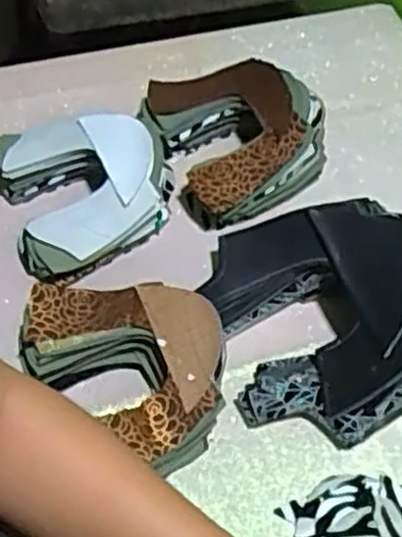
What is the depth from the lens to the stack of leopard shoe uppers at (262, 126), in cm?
75.8
